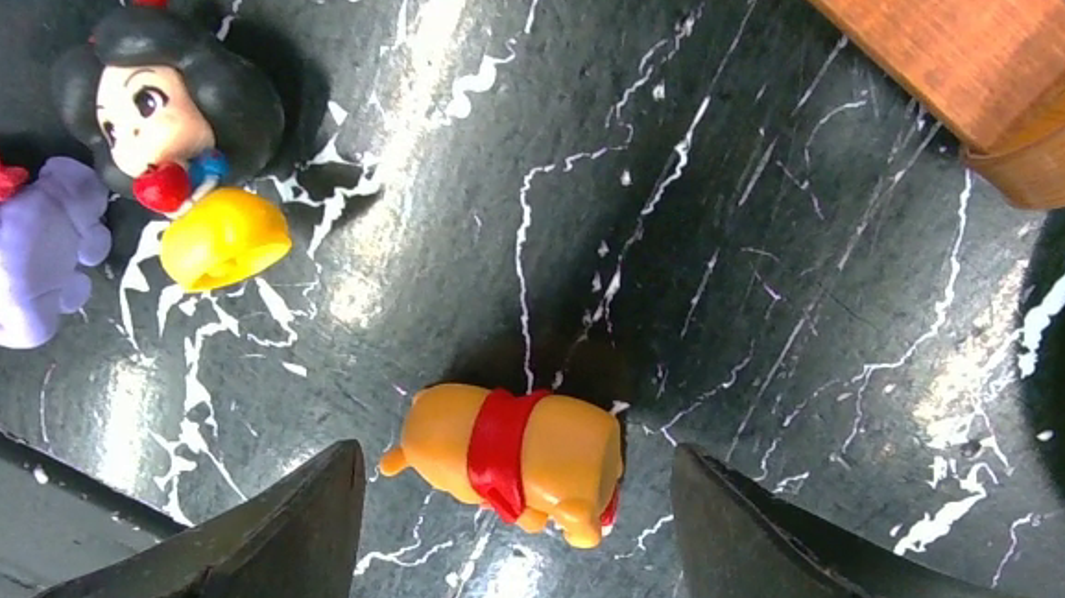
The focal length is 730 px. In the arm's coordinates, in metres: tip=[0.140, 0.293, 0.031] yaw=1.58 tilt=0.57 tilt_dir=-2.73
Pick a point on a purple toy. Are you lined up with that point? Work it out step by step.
Purple toy: pixel (26, 244)
Going straight down, the gripper lands at: (515, 458)
Offset right in the image ~ -0.102 m
Offset up in the image ~ 0.043 m
Image right, in the arm's axes = (cos(yaw), sin(yaw)) = (cos(1.58), sin(1.58)) = (-0.009, 1.000)
Image up, in the arm's axes = (-sin(yaw), cos(yaw)) = (-1.000, -0.009)
Move = offset right * image right + offset up * image up = -0.102 * (-0.009, 1.000) + 0.043 * (-1.000, -0.009) = (-0.042, -0.102) m
New position = tip + move = (0.140, 0.293) + (-0.042, -0.102) = (0.098, 0.191) m
Length of the move = sqrt((-0.042)**2 + (-0.102)**2) = 0.110 m
Lined up (within 0.02 m)? 0.110 >= 0.02, so no
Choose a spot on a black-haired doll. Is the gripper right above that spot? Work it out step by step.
Black-haired doll: pixel (178, 117)
Going straight down, the gripper lands at: (515, 458)
Offset right in the image ~ -0.059 m
Offset up in the image ~ 0.068 m
Image right, in the arm's axes = (cos(yaw), sin(yaw)) = (cos(1.58), sin(1.58)) = (-0.009, 1.000)
Image up, in the arm's axes = (-sin(yaw), cos(yaw)) = (-1.000, -0.009)
Move = offset right * image right + offset up * image up = -0.059 * (-0.009, 1.000) + 0.068 * (-1.000, -0.009) = (-0.067, -0.060) m
New position = tip + move = (0.140, 0.293) + (-0.067, -0.060) = (0.073, 0.233) m
Length of the move = sqrt((-0.067)**2 + (-0.060)**2) = 0.090 m
Lined up (within 0.02 m)? 0.090 >= 0.02, so no
